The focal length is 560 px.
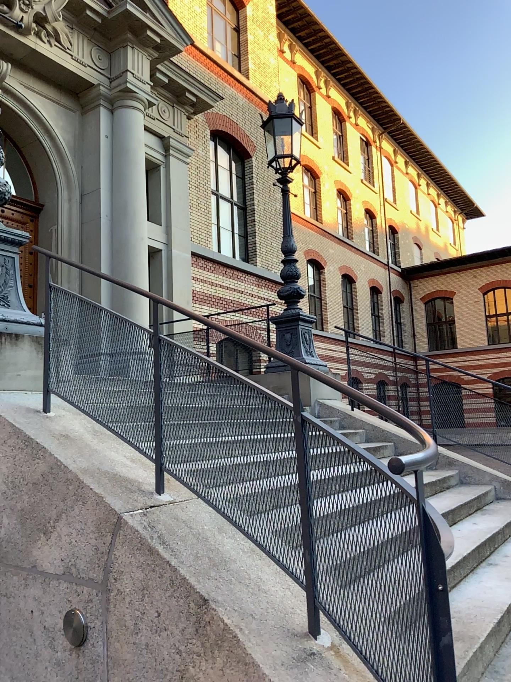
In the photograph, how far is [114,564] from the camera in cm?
247

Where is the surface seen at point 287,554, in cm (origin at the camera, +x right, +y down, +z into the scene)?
(13, 85, 217)

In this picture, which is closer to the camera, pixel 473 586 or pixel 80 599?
pixel 80 599

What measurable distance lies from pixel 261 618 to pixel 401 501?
742mm

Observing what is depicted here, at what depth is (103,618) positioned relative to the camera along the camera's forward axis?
2.50 metres

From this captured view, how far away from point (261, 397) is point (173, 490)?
2.61 feet

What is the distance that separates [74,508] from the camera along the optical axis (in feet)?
8.93

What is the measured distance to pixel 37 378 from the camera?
3.63 meters

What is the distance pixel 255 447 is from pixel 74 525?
1038mm

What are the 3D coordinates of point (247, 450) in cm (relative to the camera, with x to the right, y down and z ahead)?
(-3, 49, 238)

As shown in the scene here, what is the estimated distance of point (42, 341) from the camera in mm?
3418

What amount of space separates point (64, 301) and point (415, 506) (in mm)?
2701

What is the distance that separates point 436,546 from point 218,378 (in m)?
1.49

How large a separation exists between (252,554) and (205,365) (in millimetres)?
850

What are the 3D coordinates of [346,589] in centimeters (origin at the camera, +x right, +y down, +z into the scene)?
(31, 86, 190)

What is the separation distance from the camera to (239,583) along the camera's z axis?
7.15 feet

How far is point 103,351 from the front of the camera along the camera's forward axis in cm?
317

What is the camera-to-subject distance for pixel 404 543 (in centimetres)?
163

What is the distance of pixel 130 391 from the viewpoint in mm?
2990
